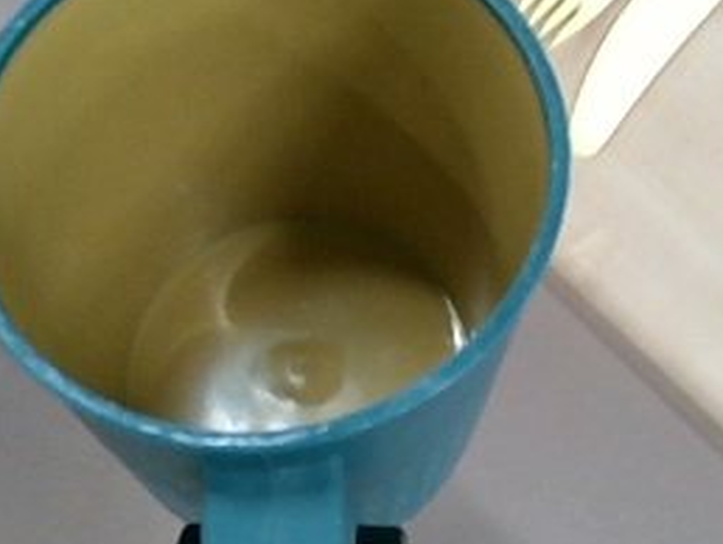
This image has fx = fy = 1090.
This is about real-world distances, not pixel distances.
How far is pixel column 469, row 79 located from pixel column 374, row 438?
That's roughly 0.06 m.
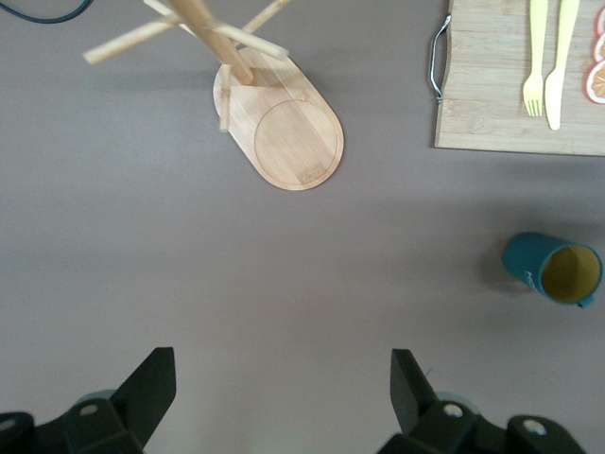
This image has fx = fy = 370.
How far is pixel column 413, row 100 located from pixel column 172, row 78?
That's roughly 0.35 m.
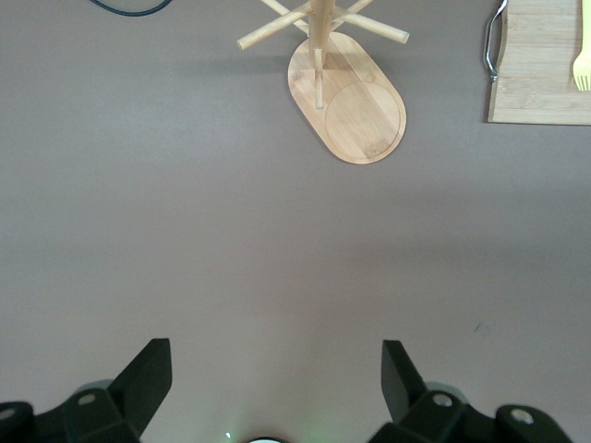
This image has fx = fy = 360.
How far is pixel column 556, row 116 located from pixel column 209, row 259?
That's roughly 0.61 m.
